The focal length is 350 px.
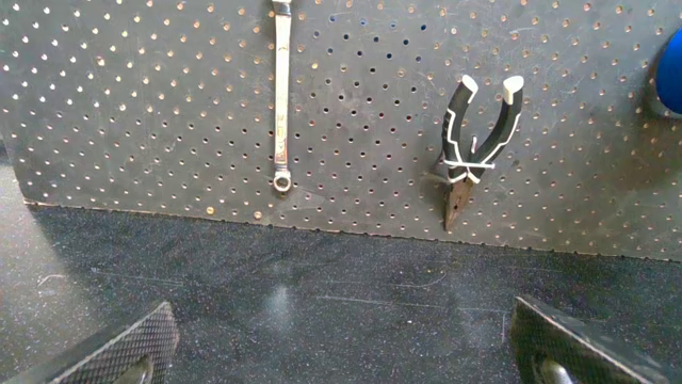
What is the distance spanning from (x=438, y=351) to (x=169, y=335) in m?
0.219

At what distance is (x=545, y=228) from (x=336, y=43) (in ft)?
0.939

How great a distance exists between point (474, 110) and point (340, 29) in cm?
14.0

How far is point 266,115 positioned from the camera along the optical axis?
0.326 meters

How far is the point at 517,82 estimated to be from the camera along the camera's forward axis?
0.255 m

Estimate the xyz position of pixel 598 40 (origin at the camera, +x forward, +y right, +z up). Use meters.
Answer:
(0.286, 0.221, 0.128)

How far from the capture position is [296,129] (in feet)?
1.083

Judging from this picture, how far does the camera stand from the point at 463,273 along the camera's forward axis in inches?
13.16

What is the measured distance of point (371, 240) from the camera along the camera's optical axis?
370 millimetres

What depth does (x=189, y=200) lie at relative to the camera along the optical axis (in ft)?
1.214

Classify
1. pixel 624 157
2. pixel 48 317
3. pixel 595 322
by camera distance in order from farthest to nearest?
pixel 624 157
pixel 595 322
pixel 48 317

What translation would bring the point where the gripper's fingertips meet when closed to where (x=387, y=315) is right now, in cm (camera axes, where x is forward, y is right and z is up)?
(18.9, 4.4, -6.5)

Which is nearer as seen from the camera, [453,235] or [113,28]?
[113,28]

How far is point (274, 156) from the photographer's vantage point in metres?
0.343

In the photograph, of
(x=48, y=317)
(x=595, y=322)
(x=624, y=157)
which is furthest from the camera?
(x=624, y=157)

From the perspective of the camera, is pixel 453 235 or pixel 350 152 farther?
pixel 453 235

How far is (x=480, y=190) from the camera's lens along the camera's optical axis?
34.9 cm

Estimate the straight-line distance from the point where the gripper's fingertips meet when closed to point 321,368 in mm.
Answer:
169

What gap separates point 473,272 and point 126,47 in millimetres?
384

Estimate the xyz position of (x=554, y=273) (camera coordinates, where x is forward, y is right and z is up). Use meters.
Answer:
(0.344, 0.222, -0.081)

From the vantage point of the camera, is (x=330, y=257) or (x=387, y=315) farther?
(x=330, y=257)

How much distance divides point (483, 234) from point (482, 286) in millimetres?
69

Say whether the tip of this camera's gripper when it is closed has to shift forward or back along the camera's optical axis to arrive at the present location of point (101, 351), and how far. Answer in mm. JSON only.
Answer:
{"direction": "back", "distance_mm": 24}

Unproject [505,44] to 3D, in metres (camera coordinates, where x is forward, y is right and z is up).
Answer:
(0.291, 0.146, 0.126)

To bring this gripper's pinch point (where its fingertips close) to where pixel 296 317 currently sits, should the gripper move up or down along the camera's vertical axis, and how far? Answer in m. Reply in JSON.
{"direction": "down", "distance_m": 0.064}

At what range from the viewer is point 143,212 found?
380 millimetres

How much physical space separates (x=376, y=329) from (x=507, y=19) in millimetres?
274
